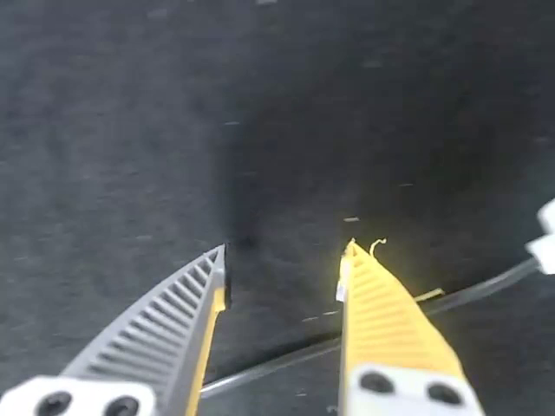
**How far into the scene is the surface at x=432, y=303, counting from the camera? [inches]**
It's roughly 5.7 inches from the lens.

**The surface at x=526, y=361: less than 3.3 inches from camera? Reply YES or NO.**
NO

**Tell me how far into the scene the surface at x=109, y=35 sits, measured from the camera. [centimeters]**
I'd estimate 10.0 centimeters.

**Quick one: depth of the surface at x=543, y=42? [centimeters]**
Roughly 10.6 centimeters.

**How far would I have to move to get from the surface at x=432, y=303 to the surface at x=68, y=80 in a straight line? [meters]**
Roughly 0.138 meters in a straight line.

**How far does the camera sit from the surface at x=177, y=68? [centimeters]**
The camera is 10.4 centimeters from the surface at x=177, y=68.

